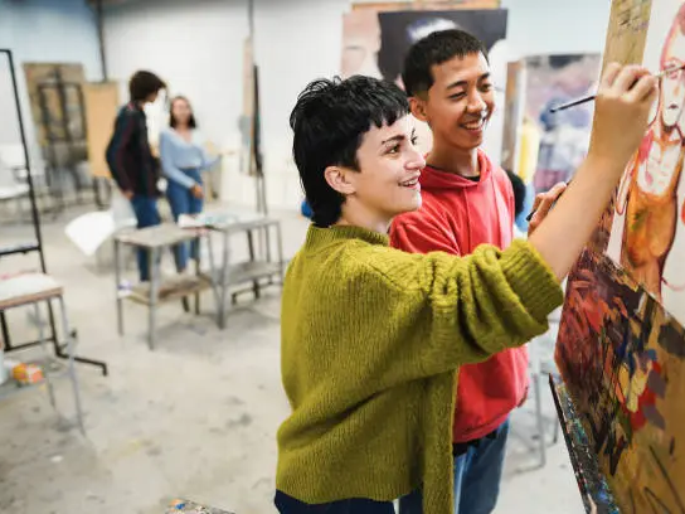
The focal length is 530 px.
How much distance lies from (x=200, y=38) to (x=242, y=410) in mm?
6103

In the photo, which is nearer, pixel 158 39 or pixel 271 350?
pixel 271 350

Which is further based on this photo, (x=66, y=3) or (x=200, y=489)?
(x=66, y=3)

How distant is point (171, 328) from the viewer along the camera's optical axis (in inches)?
145

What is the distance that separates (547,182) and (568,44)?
7.62ft

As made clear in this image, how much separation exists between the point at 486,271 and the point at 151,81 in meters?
3.69

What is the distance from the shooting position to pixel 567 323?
118cm

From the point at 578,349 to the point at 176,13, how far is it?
782 centimetres

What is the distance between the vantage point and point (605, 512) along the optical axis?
831 mm

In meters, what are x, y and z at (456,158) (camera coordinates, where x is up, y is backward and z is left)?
(0.21, -1.14, -0.25)

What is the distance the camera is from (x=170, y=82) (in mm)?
7923

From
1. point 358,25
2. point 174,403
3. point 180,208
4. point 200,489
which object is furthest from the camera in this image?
point 180,208

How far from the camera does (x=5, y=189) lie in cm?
625

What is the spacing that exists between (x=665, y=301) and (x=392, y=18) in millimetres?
2936

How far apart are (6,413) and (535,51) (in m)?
4.91

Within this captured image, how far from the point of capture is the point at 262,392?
9.53ft

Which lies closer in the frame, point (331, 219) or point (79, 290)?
point (331, 219)

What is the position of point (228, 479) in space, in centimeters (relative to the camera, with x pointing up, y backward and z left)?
(-93, -224, 48)

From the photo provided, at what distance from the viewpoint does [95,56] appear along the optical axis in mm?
8573

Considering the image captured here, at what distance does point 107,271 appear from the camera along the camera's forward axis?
191 inches

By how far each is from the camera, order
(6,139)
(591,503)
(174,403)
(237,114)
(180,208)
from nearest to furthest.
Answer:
(591,503)
(174,403)
(180,208)
(6,139)
(237,114)

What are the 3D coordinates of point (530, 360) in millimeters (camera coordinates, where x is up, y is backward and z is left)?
(-454, -2292, -823)

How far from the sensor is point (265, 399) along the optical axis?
2.83 meters
